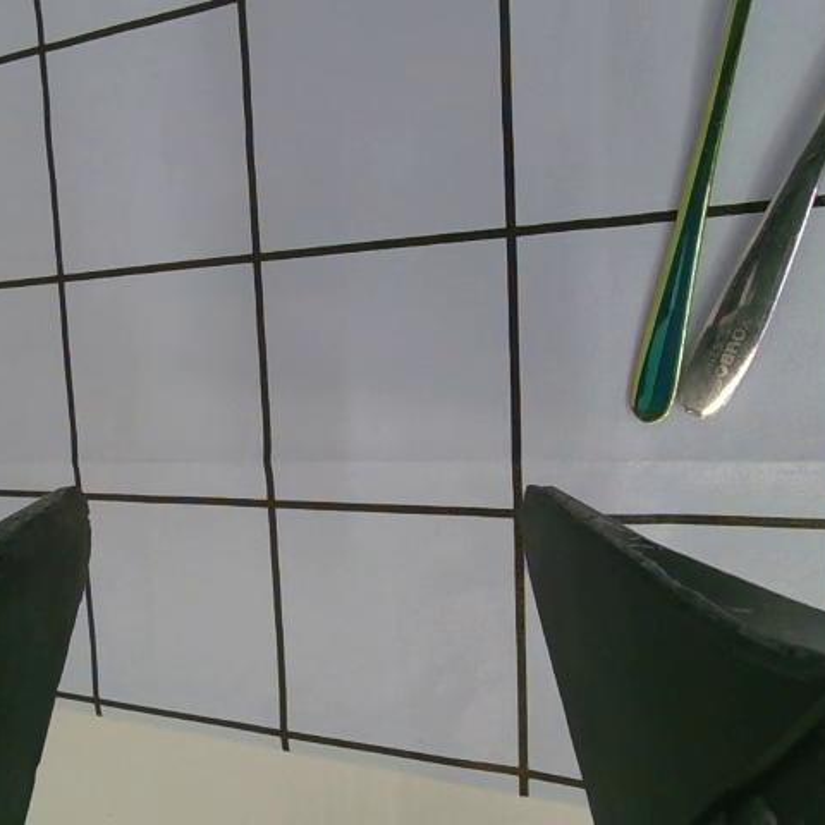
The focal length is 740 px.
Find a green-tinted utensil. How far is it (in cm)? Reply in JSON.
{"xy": [660, 360], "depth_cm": 20.1}
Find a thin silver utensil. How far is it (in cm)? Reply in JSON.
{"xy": [721, 356], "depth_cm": 19.6}
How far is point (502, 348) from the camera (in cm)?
21.8
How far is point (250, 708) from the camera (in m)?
0.267
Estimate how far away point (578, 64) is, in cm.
20.1
